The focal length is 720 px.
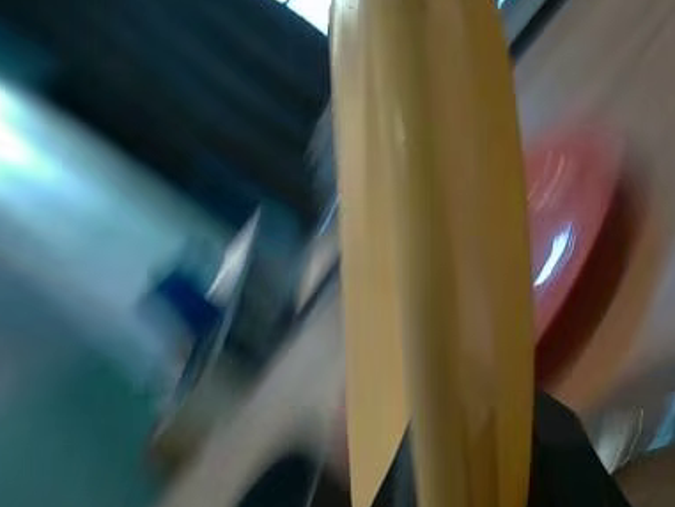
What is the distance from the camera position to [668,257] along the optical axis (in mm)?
226

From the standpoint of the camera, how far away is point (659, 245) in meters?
0.233

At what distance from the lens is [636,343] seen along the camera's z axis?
0.702 ft

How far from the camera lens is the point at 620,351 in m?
0.218

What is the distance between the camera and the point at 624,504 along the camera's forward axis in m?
0.070

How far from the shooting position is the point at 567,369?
0.765 feet

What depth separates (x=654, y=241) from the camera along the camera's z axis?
23.6cm

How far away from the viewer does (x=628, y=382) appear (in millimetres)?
207
